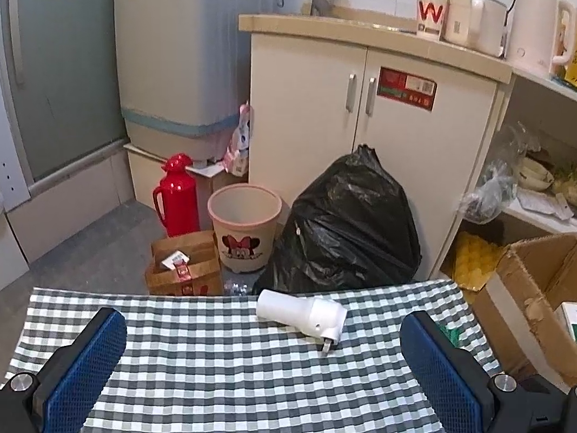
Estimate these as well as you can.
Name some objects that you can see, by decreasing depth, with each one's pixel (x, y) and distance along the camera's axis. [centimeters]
1. red thermos flask: [175, 198]; 103.4 cm
2. black garbage bag: [353, 227]; 83.4 cm
3. cardboard box: [202, 276]; 80.7 cm
4. white handheld device: [322, 318]; 33.3 cm

